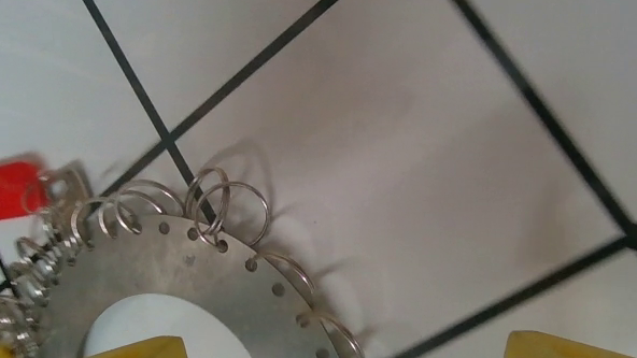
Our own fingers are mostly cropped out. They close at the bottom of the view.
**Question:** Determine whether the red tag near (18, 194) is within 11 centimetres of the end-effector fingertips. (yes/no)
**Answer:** no

